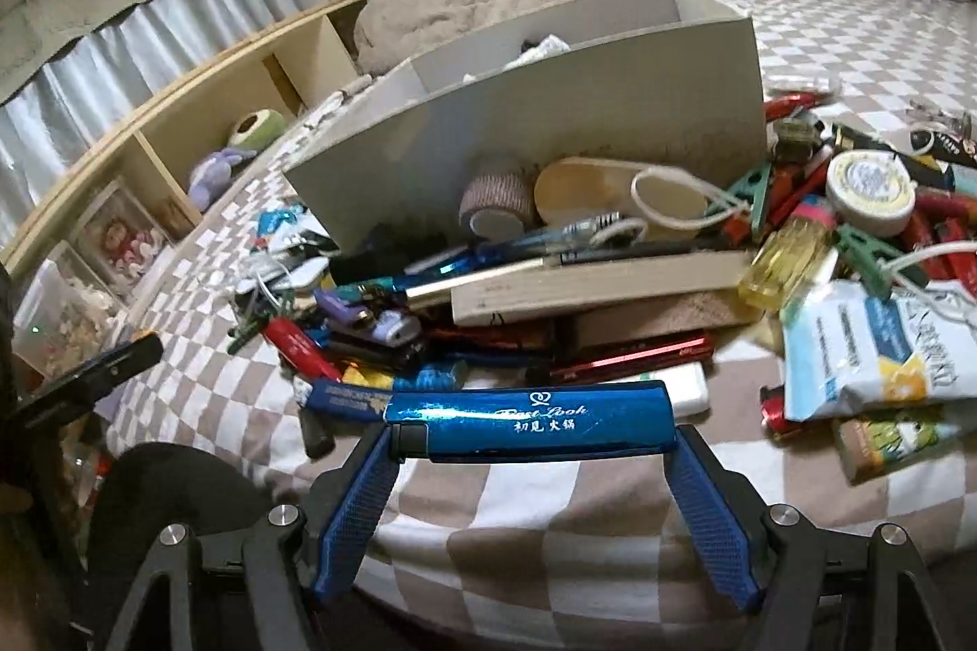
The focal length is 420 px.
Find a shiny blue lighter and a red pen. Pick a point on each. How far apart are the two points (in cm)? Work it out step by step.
Shiny blue lighter: at (628, 417), depth ≈ 10.4 cm
Red pen: at (290, 340), depth ≈ 24.7 cm
Gap in the image plane ≈ 18.5 cm
Depth gap = 24.7 - 10.4 = 14.3 cm
Total distance = √(gap in the image plane² + depth gap²) = √(18.5² + 14.3²) = 23.4 cm
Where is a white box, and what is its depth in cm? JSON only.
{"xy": [658, 78], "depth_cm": 17.7}
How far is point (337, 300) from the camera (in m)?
0.238
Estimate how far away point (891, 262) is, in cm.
12.9
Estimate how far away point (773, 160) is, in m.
0.190
